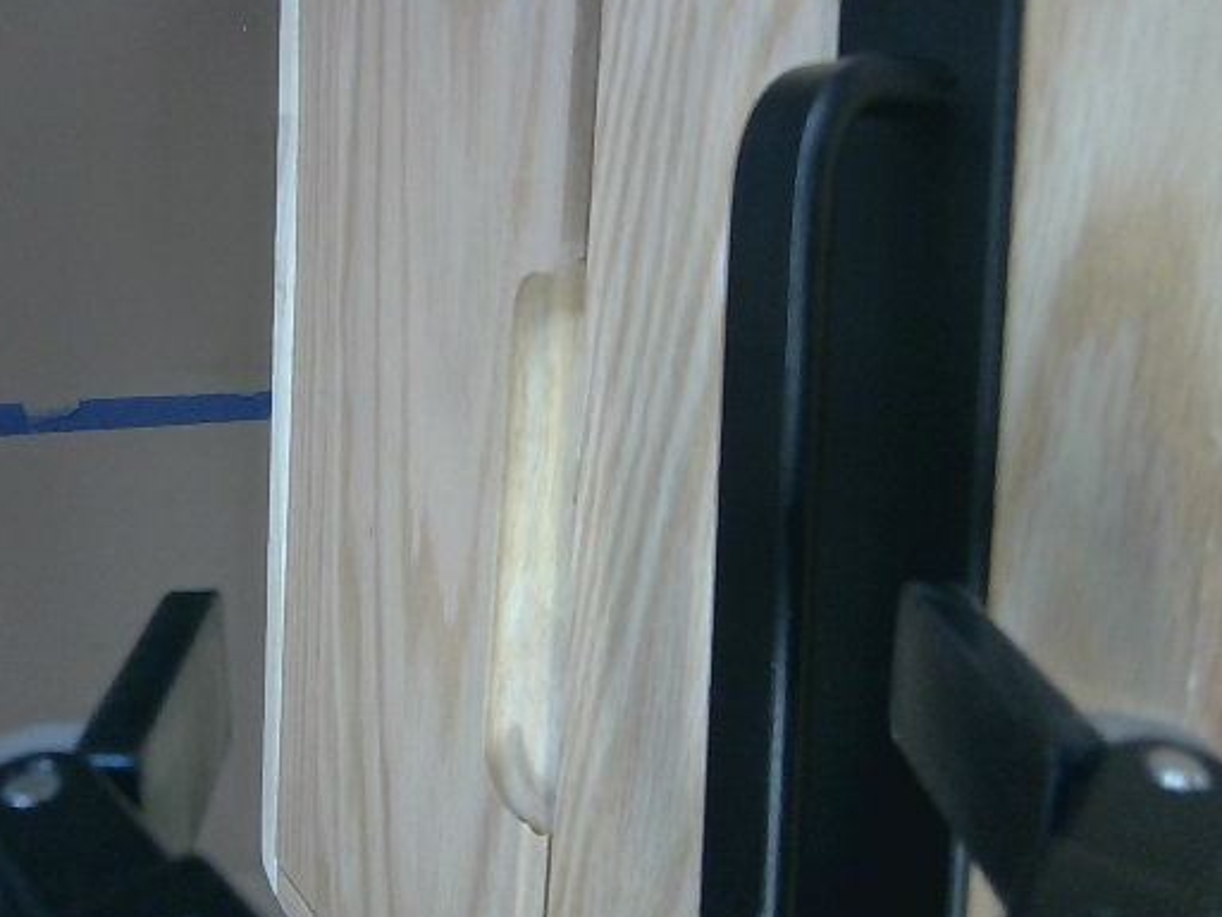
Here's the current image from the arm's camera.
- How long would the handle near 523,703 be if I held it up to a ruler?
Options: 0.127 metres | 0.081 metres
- 0.127 metres
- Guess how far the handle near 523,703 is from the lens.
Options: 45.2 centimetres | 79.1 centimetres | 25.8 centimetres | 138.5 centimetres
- 25.8 centimetres
